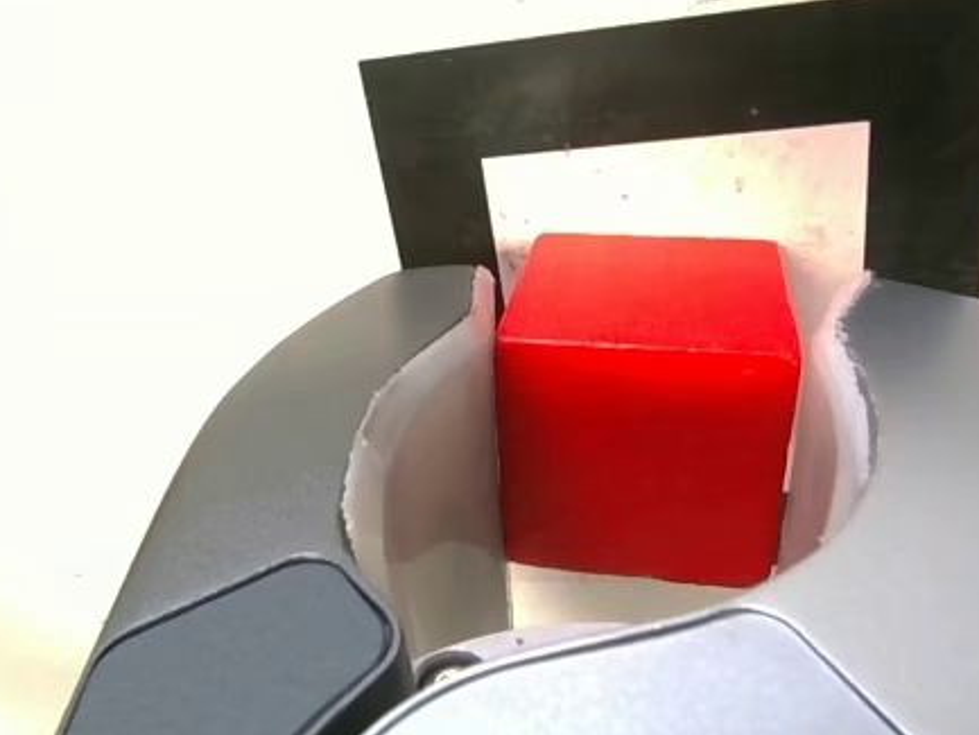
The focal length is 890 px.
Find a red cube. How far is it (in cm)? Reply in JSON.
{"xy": [647, 374], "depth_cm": 11.3}
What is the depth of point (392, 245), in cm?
16.1
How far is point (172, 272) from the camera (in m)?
0.17
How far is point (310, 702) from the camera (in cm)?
6.3
